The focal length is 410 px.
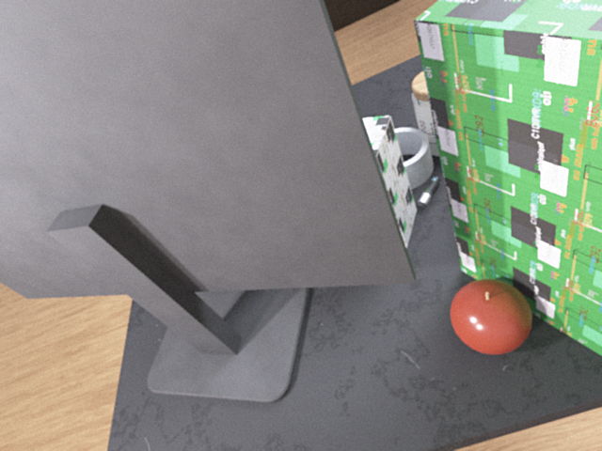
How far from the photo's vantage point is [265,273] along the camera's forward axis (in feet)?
1.367

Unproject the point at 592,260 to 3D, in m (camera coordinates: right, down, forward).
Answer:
(0.223, 0.027, 0.317)

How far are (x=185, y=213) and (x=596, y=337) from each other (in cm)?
39.1

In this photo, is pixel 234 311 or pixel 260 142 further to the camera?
pixel 234 311

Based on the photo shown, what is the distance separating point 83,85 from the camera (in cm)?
27.1

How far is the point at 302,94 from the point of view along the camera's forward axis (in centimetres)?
24.5

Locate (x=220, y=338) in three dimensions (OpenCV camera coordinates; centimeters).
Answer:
(-10.0, 14.1, 51.3)

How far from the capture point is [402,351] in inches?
18.59

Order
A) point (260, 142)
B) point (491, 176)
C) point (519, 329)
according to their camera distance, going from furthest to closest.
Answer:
1. point (519, 329)
2. point (491, 176)
3. point (260, 142)

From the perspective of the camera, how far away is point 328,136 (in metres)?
0.266

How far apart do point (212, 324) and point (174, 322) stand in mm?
44

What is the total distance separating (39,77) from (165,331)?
1.458ft

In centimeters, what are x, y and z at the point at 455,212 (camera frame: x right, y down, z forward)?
(15.9, -1.3, 42.6)

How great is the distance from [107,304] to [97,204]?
1.558 m

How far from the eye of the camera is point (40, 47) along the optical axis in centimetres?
25.4

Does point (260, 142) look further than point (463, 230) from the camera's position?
No

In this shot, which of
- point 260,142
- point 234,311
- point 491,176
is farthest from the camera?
point 234,311

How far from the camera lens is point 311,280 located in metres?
0.410

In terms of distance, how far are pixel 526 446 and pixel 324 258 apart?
0.843m

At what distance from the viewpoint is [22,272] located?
52.8 centimetres

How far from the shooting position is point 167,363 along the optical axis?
22.72 inches

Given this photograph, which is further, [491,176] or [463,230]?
[463,230]

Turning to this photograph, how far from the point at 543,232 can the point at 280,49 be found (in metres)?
0.259
